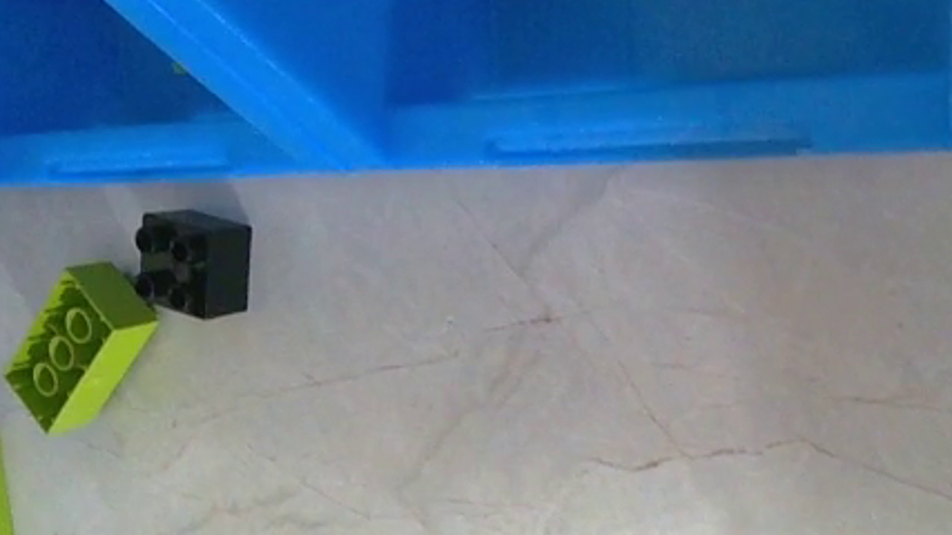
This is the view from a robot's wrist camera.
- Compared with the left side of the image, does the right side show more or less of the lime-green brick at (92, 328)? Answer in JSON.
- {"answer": "less"}
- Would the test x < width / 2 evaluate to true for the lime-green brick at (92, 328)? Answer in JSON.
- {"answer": "yes"}
